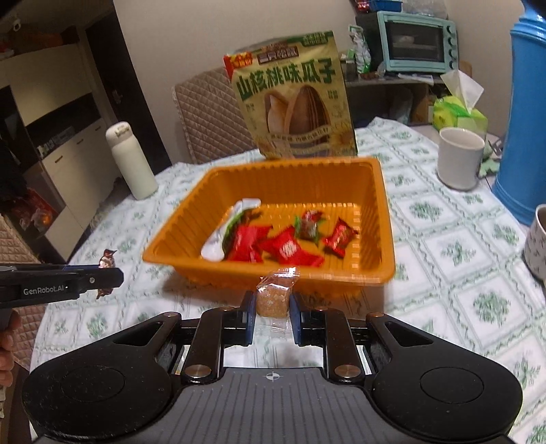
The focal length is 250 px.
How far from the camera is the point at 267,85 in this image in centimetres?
37.4

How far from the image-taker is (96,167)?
7.232ft

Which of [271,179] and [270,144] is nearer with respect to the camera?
[271,179]

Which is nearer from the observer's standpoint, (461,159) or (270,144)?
(461,159)

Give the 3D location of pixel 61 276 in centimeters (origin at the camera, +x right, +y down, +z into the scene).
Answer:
(-13.6, 2.6, 12.2)

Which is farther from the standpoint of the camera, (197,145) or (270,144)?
(197,145)

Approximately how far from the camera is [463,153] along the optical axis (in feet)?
0.96

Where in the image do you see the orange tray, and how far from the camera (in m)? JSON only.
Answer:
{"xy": [375, 191], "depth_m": 0.282}

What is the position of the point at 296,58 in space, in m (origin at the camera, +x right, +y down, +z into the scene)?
(0.038, -0.278, 0.329)

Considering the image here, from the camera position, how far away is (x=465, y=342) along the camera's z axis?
18.2 cm

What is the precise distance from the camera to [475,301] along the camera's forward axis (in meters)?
0.21

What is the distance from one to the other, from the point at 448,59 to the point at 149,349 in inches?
57.26

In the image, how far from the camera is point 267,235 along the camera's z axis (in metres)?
0.34

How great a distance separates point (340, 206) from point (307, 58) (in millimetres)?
240

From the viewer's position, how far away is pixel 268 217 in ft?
1.28

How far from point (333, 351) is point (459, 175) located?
1.330ft

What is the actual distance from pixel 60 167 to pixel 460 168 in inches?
103.98

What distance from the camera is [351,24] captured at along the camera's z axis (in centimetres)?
93.8
